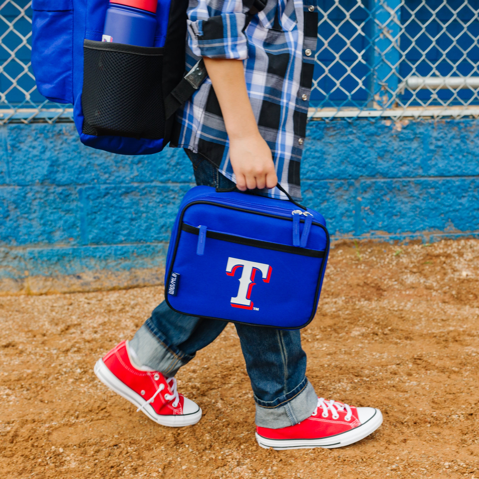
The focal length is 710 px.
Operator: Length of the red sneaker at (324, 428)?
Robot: about 201 mm
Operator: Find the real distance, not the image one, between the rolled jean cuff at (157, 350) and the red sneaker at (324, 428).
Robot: about 291 mm
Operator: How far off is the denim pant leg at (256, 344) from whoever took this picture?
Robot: about 1070 mm
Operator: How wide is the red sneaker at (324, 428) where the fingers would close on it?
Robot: about 79 mm
